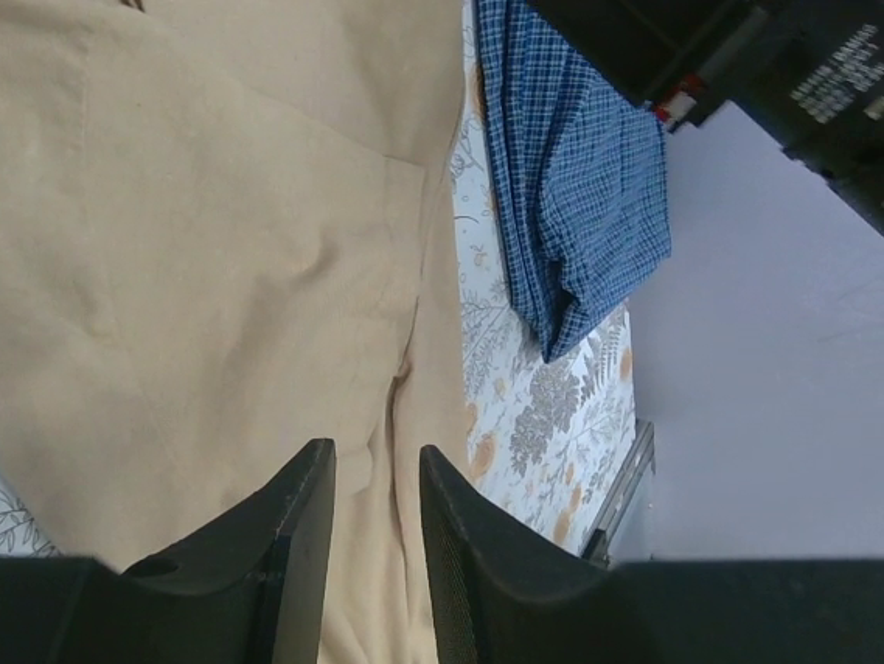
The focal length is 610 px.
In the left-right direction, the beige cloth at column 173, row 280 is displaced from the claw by 0.075 m to the left.
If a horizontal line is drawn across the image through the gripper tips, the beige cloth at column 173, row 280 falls above it.
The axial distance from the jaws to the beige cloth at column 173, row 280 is 0.089 m.
